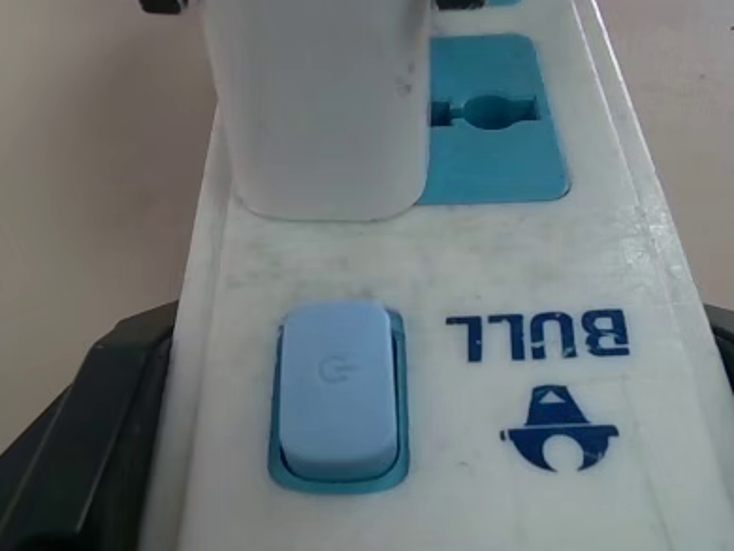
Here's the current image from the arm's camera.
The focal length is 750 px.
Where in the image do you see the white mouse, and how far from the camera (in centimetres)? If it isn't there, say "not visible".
not visible
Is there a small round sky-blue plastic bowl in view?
nope
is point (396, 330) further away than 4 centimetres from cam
yep
